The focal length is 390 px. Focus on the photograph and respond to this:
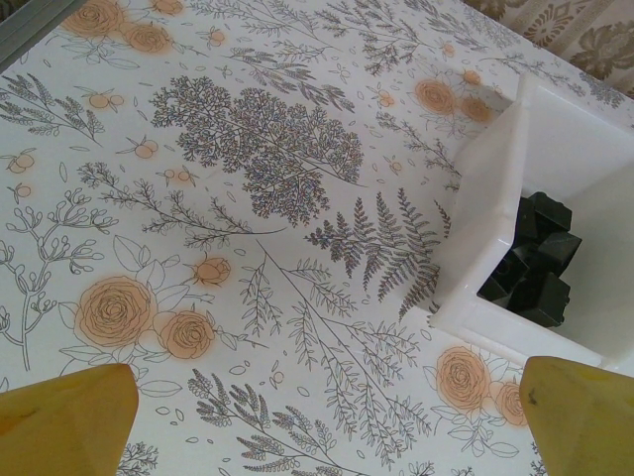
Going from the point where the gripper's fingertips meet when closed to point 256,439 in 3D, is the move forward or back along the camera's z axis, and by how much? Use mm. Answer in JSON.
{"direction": "forward", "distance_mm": 113}

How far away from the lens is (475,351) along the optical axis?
262mm

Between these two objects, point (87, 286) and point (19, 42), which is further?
point (19, 42)

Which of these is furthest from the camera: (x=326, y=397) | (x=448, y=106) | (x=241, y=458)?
(x=448, y=106)

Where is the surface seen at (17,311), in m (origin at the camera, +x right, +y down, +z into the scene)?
(-0.158, 0.038, 0.199)

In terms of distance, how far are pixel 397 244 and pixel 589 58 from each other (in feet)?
1.175

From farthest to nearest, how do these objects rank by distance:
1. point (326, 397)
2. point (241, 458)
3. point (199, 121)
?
point (199, 121), point (326, 397), point (241, 458)

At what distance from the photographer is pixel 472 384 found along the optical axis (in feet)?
0.828

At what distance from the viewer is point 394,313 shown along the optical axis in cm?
25.6

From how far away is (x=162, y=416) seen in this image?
0.199 metres

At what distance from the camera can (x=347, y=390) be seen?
0.230 metres

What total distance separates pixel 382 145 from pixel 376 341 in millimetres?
154

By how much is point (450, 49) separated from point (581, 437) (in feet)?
1.276

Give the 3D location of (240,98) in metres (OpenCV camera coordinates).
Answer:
(-0.060, -0.105, 0.288)

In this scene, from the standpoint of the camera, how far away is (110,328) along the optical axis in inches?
8.19

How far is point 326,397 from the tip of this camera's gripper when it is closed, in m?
0.144

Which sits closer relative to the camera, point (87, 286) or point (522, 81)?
point (87, 286)

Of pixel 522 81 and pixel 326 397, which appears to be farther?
pixel 522 81

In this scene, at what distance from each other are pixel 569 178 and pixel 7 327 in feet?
1.294

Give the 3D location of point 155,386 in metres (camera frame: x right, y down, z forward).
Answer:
(-0.088, 0.078, 0.203)

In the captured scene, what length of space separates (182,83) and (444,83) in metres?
0.231

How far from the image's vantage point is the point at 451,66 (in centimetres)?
36.9

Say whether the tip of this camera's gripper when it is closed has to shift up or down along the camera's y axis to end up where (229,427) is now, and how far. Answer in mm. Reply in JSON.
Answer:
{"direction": "down", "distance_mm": 67}

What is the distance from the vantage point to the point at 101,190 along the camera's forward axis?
0.770ft

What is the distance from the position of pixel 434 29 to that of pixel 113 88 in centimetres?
30.4

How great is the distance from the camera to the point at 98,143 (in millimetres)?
246

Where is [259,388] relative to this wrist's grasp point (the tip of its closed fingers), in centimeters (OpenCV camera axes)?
(-3.6, 5.0, 12.3)
